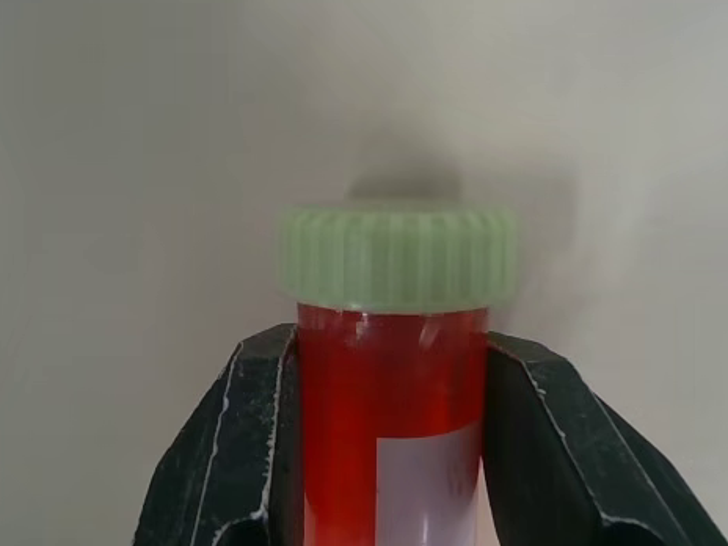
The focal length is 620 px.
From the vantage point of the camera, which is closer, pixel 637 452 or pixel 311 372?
pixel 637 452

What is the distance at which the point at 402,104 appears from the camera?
107 millimetres

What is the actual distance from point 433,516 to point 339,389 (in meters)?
0.023

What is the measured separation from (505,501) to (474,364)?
0.060 ft

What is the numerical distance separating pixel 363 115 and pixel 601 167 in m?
0.041

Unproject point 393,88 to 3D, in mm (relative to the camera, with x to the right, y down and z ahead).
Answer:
(5, -32, 107)

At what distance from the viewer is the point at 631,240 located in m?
0.108

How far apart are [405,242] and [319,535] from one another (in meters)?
0.046

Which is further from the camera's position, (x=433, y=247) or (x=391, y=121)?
(x=391, y=121)

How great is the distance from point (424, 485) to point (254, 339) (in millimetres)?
32

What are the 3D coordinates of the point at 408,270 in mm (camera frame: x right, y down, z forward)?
(5, 0, 77)

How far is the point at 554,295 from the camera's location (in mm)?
111

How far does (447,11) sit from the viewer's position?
0.104m

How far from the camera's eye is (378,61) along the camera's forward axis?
4.20 inches

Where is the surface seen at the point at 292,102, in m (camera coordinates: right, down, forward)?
(-0.013, -0.030, 0.110)

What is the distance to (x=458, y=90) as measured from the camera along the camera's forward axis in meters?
0.106

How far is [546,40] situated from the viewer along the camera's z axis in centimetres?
10.3

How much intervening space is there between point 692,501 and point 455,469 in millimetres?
32

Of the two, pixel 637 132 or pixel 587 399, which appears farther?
pixel 637 132

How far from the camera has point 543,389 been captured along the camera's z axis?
76 millimetres

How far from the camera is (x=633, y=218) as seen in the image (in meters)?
0.108
